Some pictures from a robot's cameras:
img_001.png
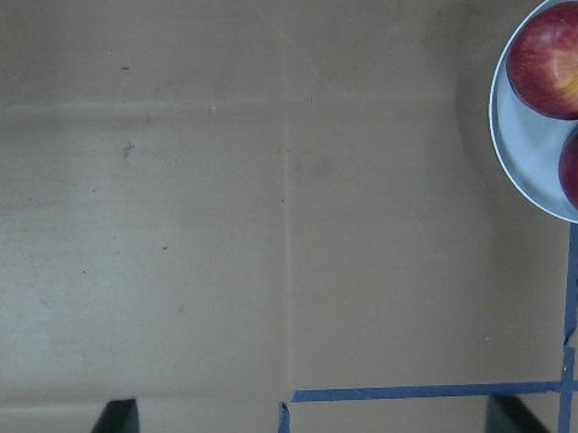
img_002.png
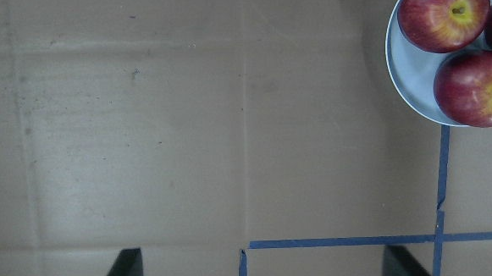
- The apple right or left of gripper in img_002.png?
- Right.
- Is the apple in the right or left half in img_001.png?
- Right.
